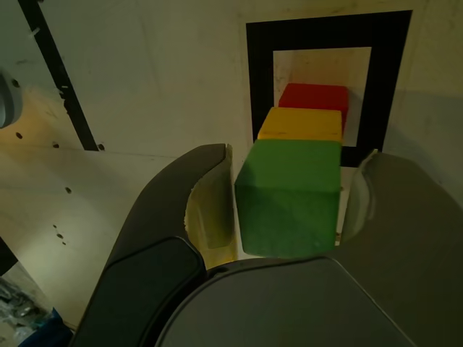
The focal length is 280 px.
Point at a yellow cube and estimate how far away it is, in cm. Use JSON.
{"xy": [285, 123], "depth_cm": 14.3}
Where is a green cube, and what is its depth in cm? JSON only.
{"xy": [288, 181], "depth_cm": 10.4}
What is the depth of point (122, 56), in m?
0.228
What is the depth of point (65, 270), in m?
0.495
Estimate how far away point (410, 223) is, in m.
0.067
